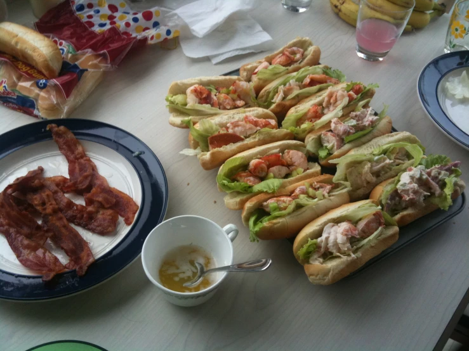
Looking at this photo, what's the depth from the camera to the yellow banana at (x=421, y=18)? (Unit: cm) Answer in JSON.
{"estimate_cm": 103.4}
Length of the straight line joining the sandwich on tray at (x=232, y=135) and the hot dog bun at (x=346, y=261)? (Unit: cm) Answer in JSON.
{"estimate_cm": 23.6}
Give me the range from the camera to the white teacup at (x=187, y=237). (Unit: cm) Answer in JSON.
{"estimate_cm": 64.9}
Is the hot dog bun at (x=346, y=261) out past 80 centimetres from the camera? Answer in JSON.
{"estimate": false}
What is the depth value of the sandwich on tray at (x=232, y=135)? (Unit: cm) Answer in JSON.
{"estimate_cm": 74.8}
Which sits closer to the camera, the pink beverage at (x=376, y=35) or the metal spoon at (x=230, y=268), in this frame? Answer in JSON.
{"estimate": "metal spoon"}
